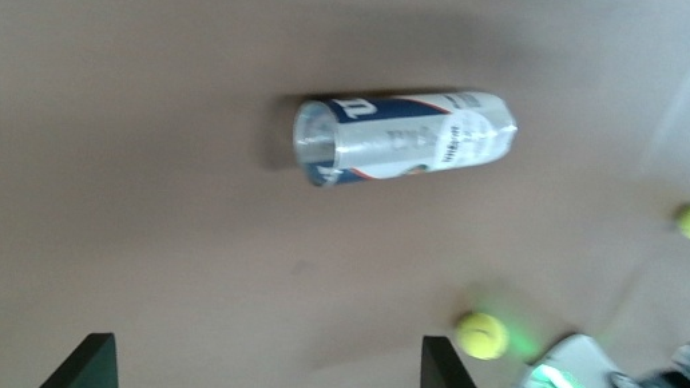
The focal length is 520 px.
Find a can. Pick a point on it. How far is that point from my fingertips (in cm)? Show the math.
Where the fingertips would meet: at (268, 365), depth ≈ 16.4 cm
Can: at (348, 139), depth ≈ 42.6 cm
Ahead = object depth - fingertip depth = 42.6 - 16.4 = 26.2 cm
Right of the fingertips ≈ 4.9 cm
Down from the fingertips ≈ -8.6 cm
Total distance = sqrt(ahead^2 + right^2 + down^2) = sqrt(26.2^2 + 4.9^2 + (-8.6)^2) = 28.0 cm
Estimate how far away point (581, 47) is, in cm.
60.5
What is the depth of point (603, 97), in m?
0.675
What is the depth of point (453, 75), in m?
0.536
